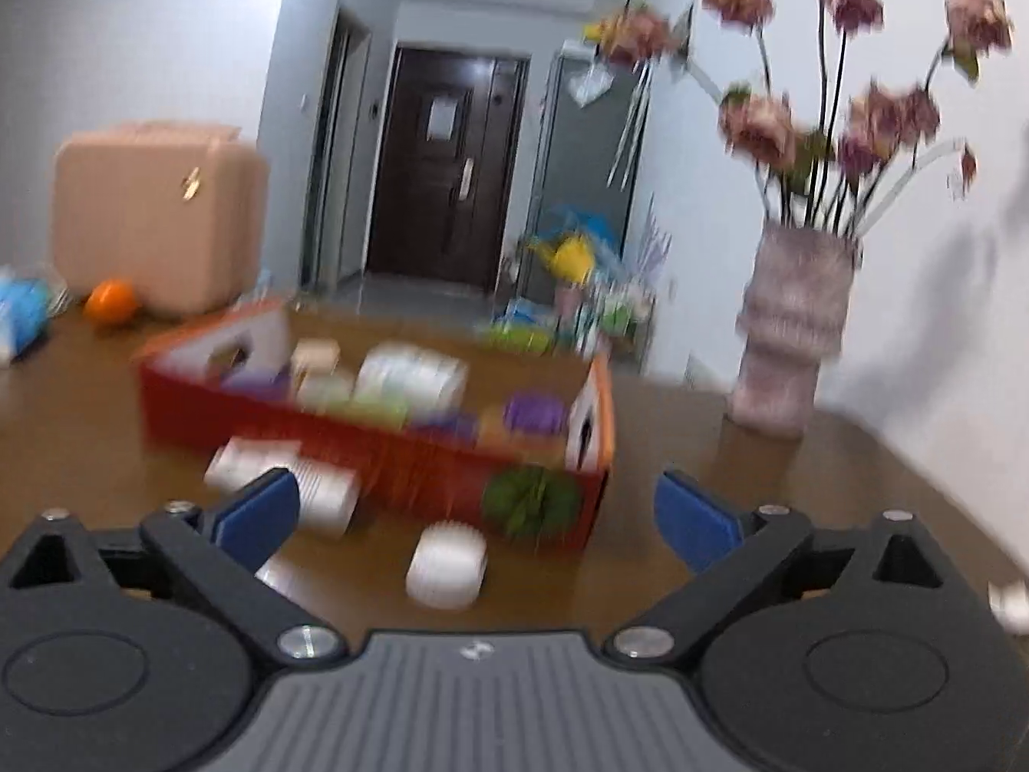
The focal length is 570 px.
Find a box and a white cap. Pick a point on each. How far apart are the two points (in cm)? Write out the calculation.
Box: at (369, 440), depth ~ 32.3 cm
White cap: at (446, 562), depth ~ 28.3 cm
Offset in the image plane ~ 7.5 cm
Depth offset = 32.3 - 28.3 = 4.0 cm
Total distance = sqrt(offset in the image plane**2 + depth offset**2) = sqrt(7.5**2 + 4.0**2) = 8.5 cm
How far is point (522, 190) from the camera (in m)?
4.76
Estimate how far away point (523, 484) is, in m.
0.31
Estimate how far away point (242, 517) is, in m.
0.10
